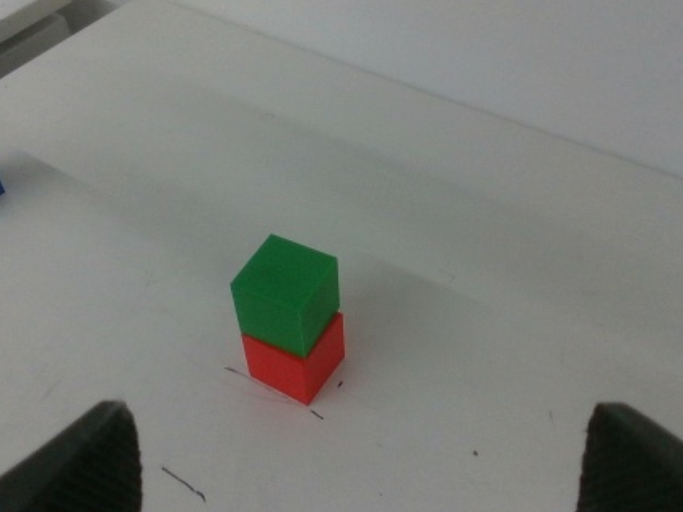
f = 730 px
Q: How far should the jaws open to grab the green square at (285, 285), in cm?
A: 6.8 cm
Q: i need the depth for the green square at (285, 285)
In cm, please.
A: 45.5 cm
